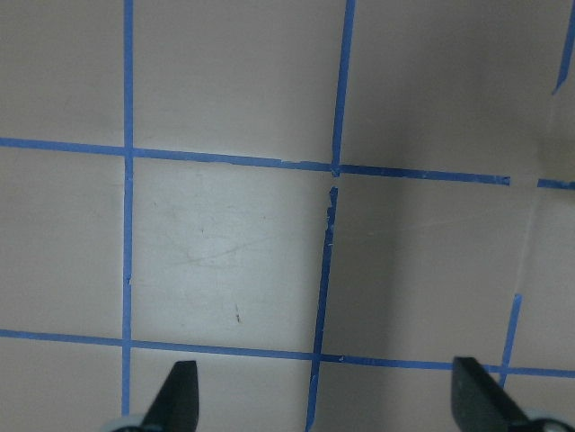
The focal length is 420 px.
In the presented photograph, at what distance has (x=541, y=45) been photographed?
0.456m

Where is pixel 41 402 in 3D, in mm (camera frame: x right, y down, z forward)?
(-327, 243, 546)

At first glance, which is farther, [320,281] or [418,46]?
[320,281]

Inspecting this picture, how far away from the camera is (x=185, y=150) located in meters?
0.482

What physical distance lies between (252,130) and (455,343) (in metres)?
0.364

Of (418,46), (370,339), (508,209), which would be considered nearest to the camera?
(418,46)

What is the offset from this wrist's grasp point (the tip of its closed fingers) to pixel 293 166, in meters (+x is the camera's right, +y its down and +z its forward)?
(-0.008, -0.116, 0.324)

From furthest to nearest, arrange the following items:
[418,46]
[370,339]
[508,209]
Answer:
[370,339] → [508,209] → [418,46]

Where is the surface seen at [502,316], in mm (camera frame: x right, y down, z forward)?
(265, 123, 518)

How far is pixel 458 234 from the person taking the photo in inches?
19.62

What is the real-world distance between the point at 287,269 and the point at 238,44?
264mm

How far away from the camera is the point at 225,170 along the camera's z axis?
19.13 inches

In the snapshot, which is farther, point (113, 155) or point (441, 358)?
point (441, 358)

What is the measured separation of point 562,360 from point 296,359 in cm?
34.1

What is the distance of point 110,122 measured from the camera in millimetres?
476

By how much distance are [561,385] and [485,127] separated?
1.150ft

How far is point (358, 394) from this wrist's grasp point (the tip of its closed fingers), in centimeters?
42.4

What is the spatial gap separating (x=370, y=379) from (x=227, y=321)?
198 mm

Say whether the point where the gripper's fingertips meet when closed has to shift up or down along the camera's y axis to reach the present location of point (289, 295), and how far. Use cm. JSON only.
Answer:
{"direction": "down", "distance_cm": 3.9}

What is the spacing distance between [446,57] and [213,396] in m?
0.498

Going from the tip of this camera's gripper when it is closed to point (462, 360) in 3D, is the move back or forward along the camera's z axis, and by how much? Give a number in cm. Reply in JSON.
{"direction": "back", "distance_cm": 2.1}

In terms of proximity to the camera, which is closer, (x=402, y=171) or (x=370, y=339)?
(x=402, y=171)

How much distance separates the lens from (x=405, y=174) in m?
0.485

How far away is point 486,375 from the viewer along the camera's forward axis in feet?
0.421

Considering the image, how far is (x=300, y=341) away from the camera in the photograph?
1.728 feet

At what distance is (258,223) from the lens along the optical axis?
0.498 metres

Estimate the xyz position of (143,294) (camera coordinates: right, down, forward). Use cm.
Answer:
(-18.2, 9.5, 51.6)
